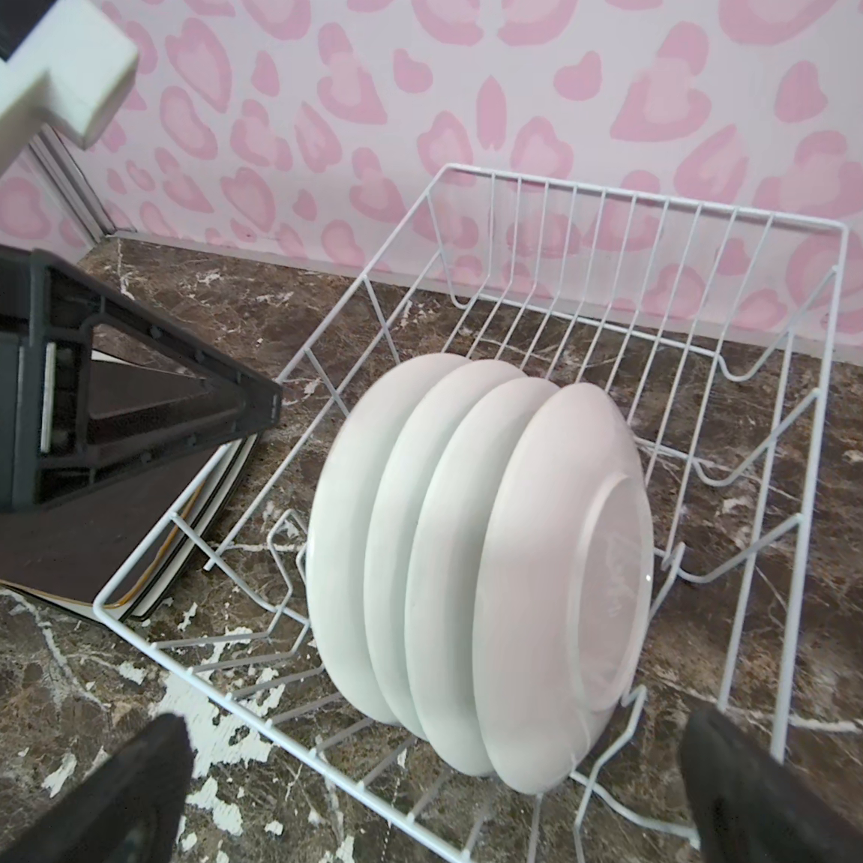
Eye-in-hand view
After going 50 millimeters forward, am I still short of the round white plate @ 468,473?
Yes
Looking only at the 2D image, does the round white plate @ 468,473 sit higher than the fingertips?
Yes.
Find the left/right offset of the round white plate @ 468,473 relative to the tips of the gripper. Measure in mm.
Looks like 19 millimeters right.
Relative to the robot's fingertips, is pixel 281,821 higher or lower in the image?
In the image, pixel 281,821 appears lower than the robot's fingertips.
